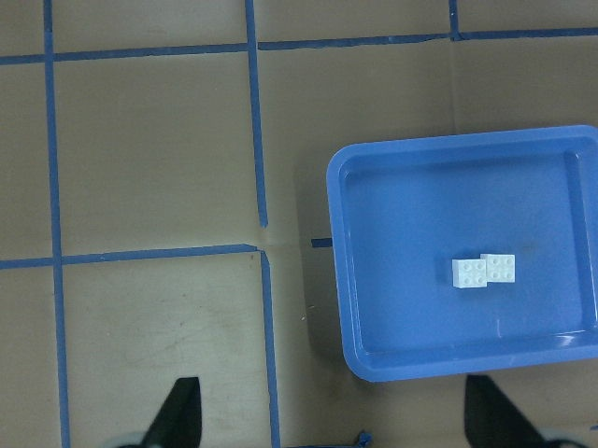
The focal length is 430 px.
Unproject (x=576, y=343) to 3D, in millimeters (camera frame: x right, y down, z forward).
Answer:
(314, 134, 494)

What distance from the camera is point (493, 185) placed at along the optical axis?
517 millimetres

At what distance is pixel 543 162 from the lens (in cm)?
52.0

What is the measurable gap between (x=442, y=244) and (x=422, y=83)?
19.4 cm

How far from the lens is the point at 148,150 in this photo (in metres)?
0.510

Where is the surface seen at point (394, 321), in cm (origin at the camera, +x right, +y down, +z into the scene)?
(11.0, 11.2, 50.9)

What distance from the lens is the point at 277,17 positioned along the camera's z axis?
0.521 meters

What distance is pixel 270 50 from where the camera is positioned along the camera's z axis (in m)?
0.519

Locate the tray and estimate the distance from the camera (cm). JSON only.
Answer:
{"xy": [364, 186], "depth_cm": 51.3}

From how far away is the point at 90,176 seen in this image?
0.508m

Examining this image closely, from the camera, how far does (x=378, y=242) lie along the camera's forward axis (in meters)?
0.511

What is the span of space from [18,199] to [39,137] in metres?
0.076

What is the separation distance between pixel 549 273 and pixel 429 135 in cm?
21.8

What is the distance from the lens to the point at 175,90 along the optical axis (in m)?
0.514

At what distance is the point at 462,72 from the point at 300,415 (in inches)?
17.77
